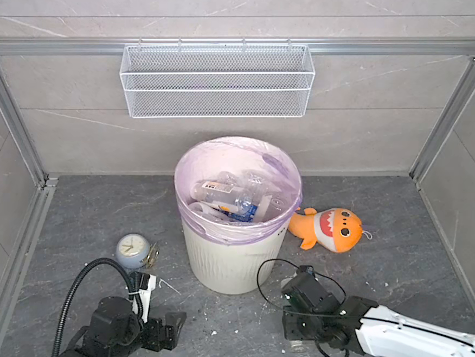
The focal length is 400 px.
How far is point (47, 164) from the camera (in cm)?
123.1
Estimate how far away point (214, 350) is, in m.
0.89
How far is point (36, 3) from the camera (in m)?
0.87
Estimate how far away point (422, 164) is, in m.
1.21
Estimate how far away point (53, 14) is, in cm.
88.7
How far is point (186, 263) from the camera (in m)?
1.01
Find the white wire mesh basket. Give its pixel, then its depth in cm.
(178, 86), 95.2 cm
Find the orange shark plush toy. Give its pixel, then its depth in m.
(335, 230), 0.999 m
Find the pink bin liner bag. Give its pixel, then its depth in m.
(230, 190), 0.849 m
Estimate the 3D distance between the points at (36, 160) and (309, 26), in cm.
85.1
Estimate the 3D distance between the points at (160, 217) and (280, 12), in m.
0.60
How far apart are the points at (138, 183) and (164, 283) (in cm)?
35.9
